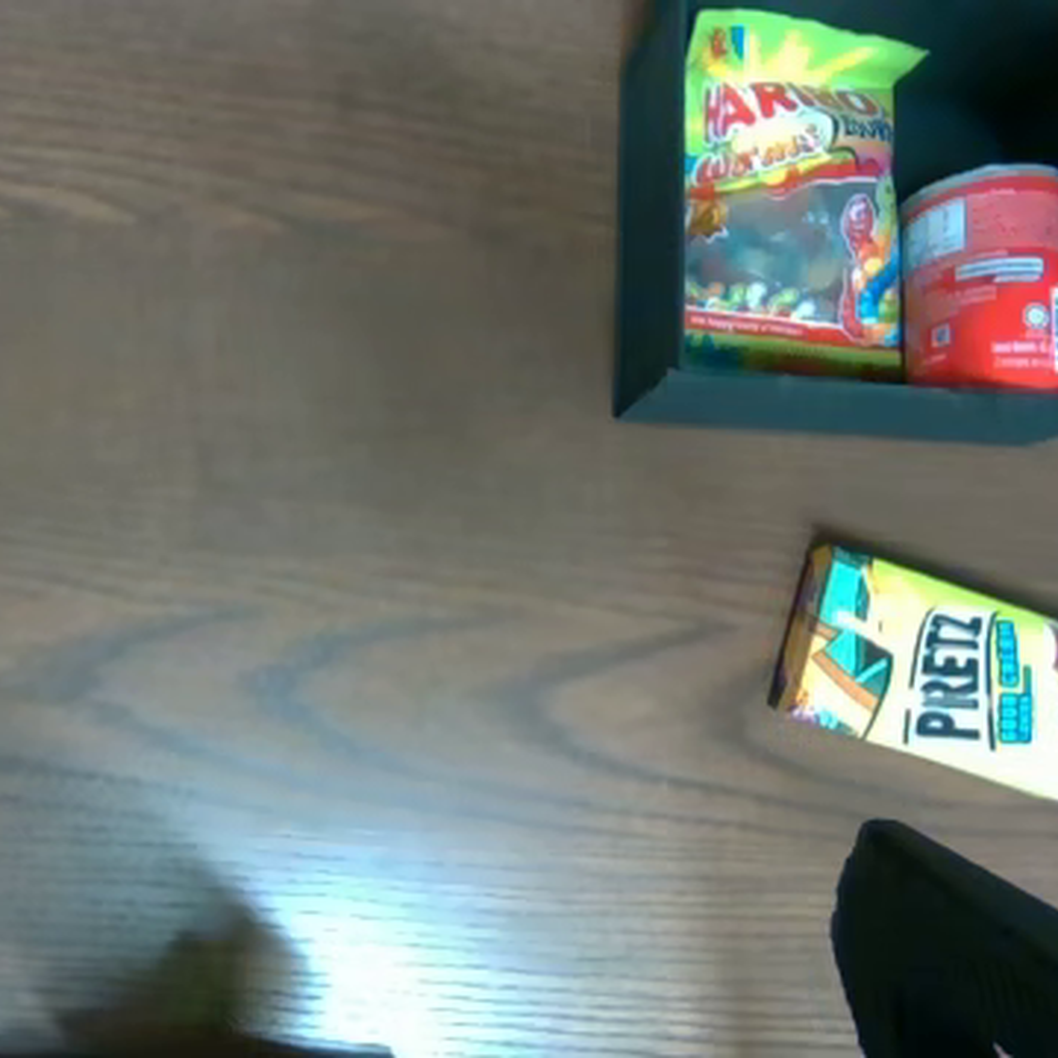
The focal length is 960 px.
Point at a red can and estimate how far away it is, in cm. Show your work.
Pixel: (988, 218)
Edges: (994, 166), (994, 386)
Size in the image = 386 - 166 = 220 px
Real size: about 9.5 cm
Distance from the camera = focal length * real size / size in the image = 960 * 9.5 / 220 = 41.5 cm
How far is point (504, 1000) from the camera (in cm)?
42.0
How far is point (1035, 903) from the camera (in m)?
0.074
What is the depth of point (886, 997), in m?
0.085
